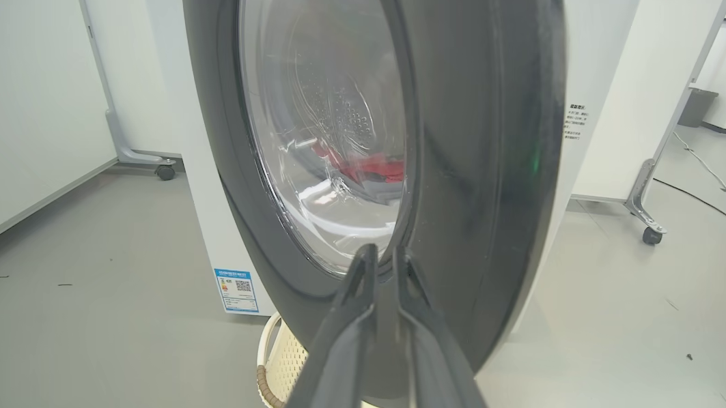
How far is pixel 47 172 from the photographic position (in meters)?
0.831

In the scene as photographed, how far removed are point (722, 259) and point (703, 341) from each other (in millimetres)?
407

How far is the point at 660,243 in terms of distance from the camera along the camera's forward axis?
2.890 feet

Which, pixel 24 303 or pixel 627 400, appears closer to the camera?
pixel 627 400

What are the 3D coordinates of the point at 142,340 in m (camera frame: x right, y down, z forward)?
(-0.365, 0.228, 0.583)

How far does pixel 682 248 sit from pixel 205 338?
47.36 inches

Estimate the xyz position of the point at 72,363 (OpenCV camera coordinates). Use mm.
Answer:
(-450, 248, 541)

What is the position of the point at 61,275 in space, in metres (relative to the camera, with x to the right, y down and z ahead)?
(-0.611, 0.146, 0.710)

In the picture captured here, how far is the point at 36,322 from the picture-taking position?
60.7 cm

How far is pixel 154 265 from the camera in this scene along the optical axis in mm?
744

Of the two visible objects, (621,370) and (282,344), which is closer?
(282,344)

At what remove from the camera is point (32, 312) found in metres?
0.625

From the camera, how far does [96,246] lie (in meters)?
0.797

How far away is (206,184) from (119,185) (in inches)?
29.69

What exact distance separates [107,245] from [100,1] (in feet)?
1.951

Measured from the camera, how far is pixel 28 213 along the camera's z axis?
2.635 ft

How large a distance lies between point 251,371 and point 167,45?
47.1cm

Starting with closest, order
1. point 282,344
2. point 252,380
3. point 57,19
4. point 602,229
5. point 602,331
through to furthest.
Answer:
point 282,344
point 252,380
point 602,331
point 57,19
point 602,229

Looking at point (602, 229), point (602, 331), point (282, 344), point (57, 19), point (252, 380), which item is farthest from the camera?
point (602, 229)

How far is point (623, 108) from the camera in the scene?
2.755ft

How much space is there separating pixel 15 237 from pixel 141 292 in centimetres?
41.4

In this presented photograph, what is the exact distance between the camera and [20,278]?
698mm

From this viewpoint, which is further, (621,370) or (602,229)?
(602,229)
